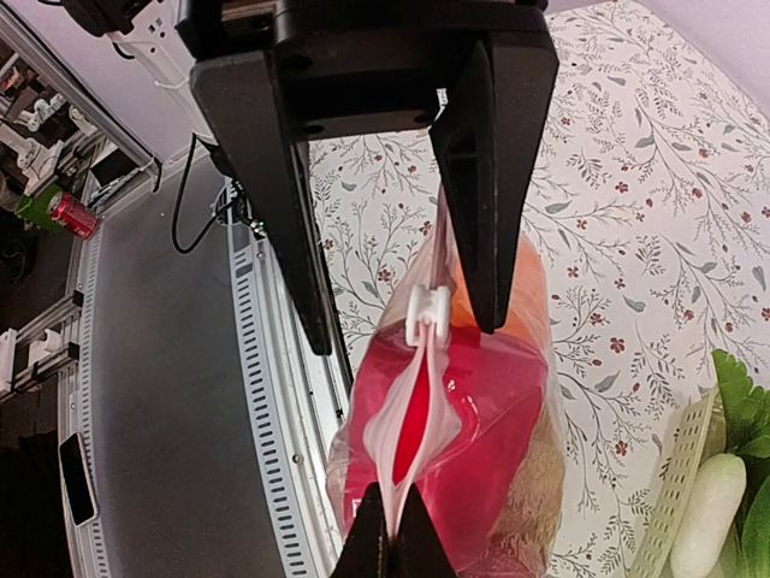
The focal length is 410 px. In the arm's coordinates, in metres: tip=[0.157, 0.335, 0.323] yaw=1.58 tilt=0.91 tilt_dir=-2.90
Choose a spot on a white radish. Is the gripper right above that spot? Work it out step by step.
White radish: pixel (720, 481)
Going straight down, the gripper lands at: (481, 471)
Error right in the picture ≈ 0.214 m
Error up in the picture ≈ -0.043 m
Picture right, in the arm's axes = (cos(yaw), sin(yaw)) = (cos(1.58), sin(1.58)) = (-0.009, 1.000)
Picture up, in the arm's axes = (-sin(yaw), cos(yaw)) = (-1.000, -0.009)
Move = error right × picture right + error up × picture up = 0.214 × (-0.009, 1.000) + (-0.043) × (-1.000, -0.009) = (0.041, 0.214) m
Goal = tip + move = (0.157, 0.335) + (0.041, 0.214) = (0.198, 0.549) m
Length of the move = √(0.041² + 0.214²) = 0.218 m
Lined up (within 0.02 m)? 0.218 ≥ 0.02, so no
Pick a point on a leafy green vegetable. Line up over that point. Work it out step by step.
Leafy green vegetable: pixel (736, 391)
Going straight down, the gripper lands at: (481, 471)
Error right in the picture ≈ 0.227 m
Error up in the picture ≈ 0.029 m
Picture right, in the arm's axes = (cos(yaw), sin(yaw)) = (cos(1.58), sin(1.58)) = (-0.009, 1.000)
Picture up, in the arm's axes = (-sin(yaw), cos(yaw)) = (-1.000, -0.009)
Move = error right × picture right + error up × picture up = 0.227 × (-0.009, 1.000) + 0.029 × (-1.000, -0.009) = (-0.031, 0.227) m
Goal = tip + move = (0.157, 0.335) + (-0.031, 0.227) = (0.126, 0.562) m
Length of the move = √((-0.031)² + 0.227²) = 0.229 m
Lined up before the move (within 0.02 m)? 0.229 ≥ 0.02, so no
